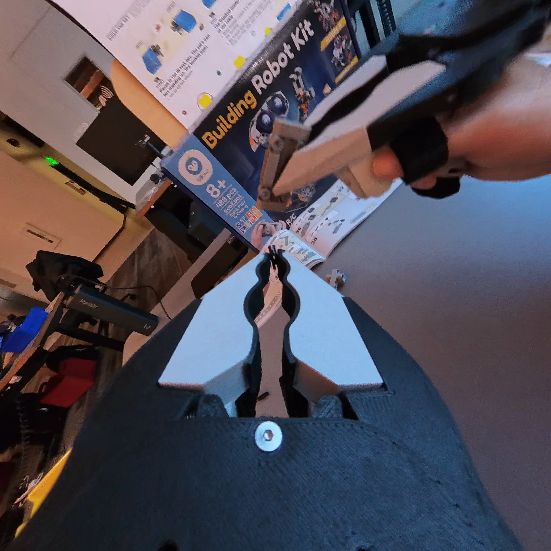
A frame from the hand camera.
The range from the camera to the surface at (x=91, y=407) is 212 cm.
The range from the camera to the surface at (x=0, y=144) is 455 cm.
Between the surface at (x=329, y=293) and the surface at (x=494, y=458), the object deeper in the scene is the surface at (x=494, y=458).
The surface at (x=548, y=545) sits 13 cm from the camera.
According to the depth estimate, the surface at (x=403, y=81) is 12 cm from the camera.
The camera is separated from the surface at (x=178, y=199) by 154 cm.
